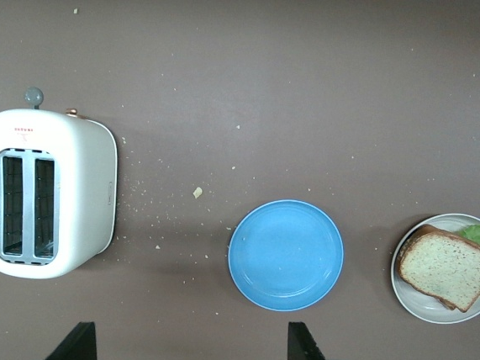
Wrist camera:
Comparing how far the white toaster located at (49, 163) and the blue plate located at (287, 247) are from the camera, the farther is the blue plate.
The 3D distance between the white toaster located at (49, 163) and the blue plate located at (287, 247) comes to 39.9 centimeters.
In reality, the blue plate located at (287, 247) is 19.8 centimeters wide.
